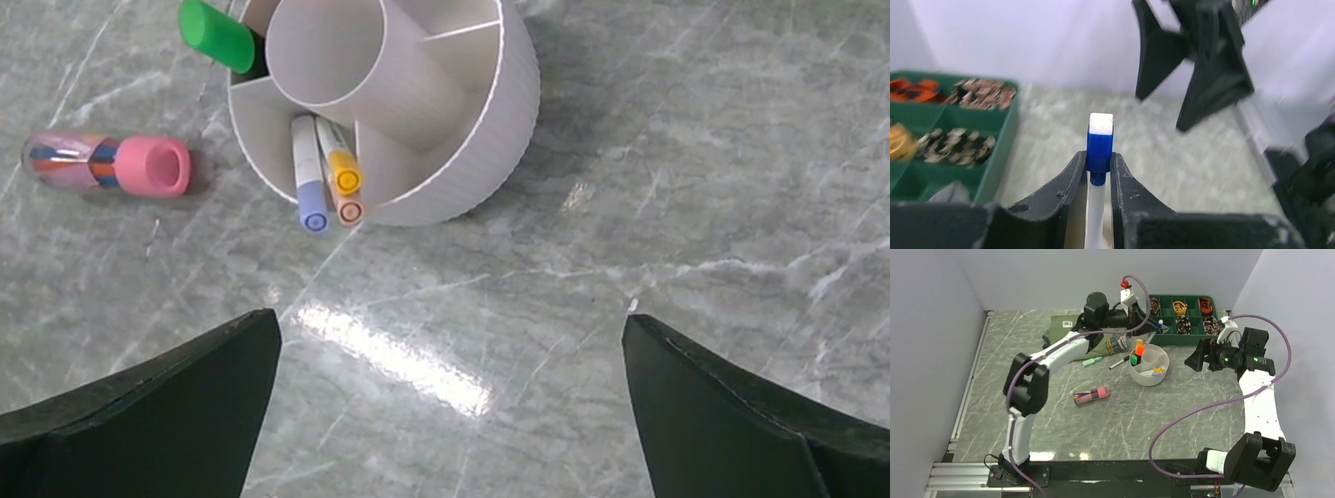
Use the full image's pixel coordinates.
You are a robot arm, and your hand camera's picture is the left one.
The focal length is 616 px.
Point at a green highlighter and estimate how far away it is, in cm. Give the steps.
Location: (216, 32)
Endpoints: (209, 58), (233, 19)
Apparent size = √((233 - 209)² + (58 - 19)²) = 46 px
True size ≈ 2.1 cm
Distance = focal length × true size / apparent size = 616 × 2.1 / 46 = 28.1 cm
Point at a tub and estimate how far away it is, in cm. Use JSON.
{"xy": [471, 144], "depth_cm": 26.8}
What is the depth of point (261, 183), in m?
0.419
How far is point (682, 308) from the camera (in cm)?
31.8
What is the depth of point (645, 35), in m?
0.335
